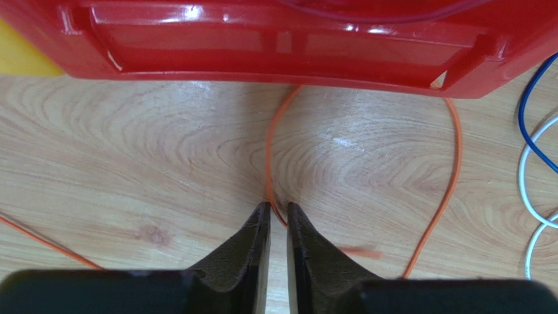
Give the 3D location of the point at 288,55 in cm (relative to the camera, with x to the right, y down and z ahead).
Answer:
(0.3, -2.7, 8.9)

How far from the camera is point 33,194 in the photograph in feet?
0.477

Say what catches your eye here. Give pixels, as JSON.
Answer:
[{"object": "orange cable", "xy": [458, 160]}]

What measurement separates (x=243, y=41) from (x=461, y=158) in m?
0.111

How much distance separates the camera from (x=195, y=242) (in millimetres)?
159

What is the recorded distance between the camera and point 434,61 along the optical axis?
0.289ft

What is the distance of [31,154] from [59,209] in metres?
0.028

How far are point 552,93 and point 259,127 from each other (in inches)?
4.63

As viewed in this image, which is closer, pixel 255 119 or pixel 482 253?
pixel 255 119

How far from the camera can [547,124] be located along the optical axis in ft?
0.447

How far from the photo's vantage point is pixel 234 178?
145 mm

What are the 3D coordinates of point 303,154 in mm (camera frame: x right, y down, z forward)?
(10, -1, 141)

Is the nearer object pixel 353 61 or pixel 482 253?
pixel 353 61

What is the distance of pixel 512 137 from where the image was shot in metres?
0.140

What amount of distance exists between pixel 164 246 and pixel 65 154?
0.059m

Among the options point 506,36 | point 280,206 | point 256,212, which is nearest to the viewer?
point 506,36

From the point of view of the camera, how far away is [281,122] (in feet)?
0.442

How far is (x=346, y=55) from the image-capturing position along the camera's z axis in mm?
88
